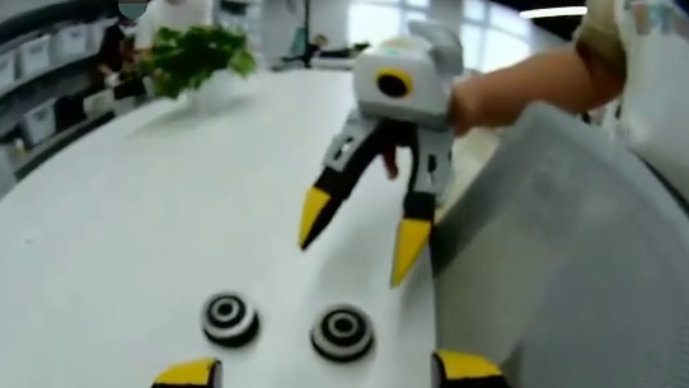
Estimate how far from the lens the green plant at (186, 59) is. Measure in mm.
553 mm.
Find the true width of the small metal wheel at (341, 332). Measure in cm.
4.3 cm.
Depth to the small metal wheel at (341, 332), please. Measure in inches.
7.0 in.
